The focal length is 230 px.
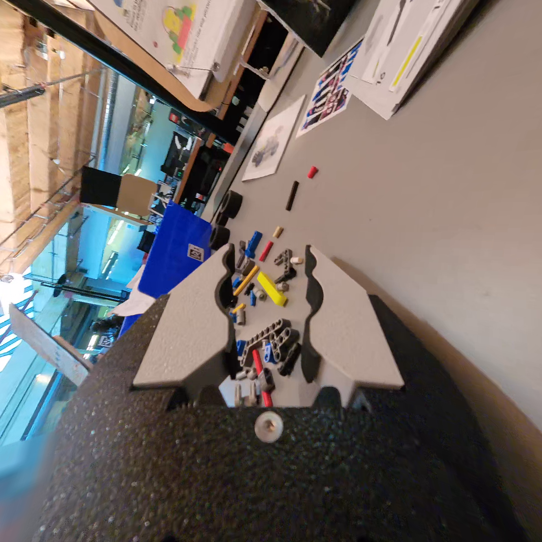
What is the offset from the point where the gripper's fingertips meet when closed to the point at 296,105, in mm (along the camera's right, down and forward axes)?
(34, -204, 148)

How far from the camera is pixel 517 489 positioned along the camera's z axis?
0.063 meters

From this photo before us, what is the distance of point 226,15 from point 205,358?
43.5cm

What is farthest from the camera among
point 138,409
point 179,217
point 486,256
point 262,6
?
point 179,217

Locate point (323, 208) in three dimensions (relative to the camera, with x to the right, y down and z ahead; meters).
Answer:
(0.042, -0.050, 0.181)

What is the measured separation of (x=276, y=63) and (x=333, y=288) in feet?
1.838

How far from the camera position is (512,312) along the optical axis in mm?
75

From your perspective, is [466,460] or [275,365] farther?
[275,365]

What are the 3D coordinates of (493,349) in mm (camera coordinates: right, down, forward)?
(74, 26, 76)

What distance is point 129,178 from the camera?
1.705 meters

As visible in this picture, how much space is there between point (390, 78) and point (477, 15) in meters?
0.044

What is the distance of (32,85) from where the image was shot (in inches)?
139.19

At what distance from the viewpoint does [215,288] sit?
0.097 metres

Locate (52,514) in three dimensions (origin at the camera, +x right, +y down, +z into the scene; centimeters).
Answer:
(-3.9, 4.4, 4.1)

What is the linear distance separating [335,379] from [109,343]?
15.226 ft

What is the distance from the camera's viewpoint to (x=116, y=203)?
5.928 ft

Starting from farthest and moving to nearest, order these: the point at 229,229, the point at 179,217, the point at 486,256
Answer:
the point at 179,217 > the point at 229,229 > the point at 486,256

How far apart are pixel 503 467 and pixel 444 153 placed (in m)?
0.124

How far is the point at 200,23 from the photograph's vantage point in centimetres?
31.8

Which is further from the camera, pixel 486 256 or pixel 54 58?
pixel 54 58

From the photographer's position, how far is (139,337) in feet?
0.247

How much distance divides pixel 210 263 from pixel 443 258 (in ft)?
0.345

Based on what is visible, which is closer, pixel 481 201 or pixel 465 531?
pixel 465 531

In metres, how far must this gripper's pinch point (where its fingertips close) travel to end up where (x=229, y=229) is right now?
0.265

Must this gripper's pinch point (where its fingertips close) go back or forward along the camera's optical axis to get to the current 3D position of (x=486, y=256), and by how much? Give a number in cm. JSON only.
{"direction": "back", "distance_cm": 6.8}

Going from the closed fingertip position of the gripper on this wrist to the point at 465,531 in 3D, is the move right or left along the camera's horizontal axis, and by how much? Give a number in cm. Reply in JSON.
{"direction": "right", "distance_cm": 3.2}

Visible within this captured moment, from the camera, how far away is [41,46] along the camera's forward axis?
142.45 inches
